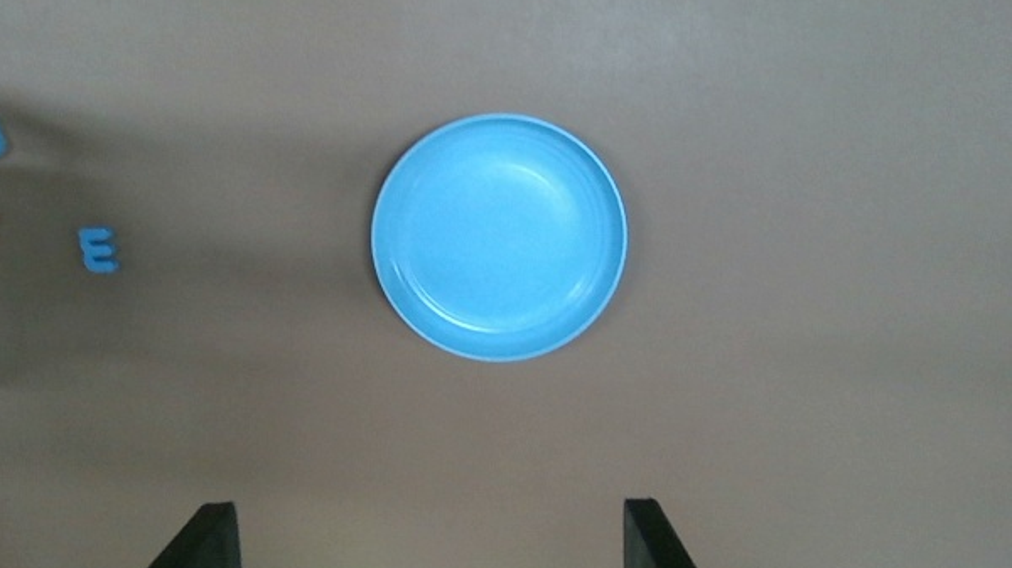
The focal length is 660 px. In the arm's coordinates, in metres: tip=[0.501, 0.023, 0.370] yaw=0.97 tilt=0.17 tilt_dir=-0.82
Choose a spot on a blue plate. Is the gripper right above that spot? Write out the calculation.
Blue plate: at (500, 214)
Spot straight below the gripper: (474, 219)
Error right in the picture ≈ 0.021 m
Error up in the picture ≈ 0.005 m
Picture right, in the arm's axes = (cos(yaw), sin(yaw)) = (cos(0.97), sin(0.97)) = (0.565, 0.825)
Picture up, in the arm's axes = (-sin(yaw), cos(yaw)) = (-0.825, 0.565)
Move = error right * picture right + error up * picture up = 0.021 * (0.565, 0.825) + 0.005 * (-0.825, 0.565) = (0.008, 0.020) m
Goal = tip + move = (0.501, 0.023) + (0.008, 0.020) = (0.509, 0.043) m
Length of the move = sqrt(0.008^2 + 0.020^2) = 0.022 m
Lined up (within 0.02 m)? 0.022 >= 0.02, so no
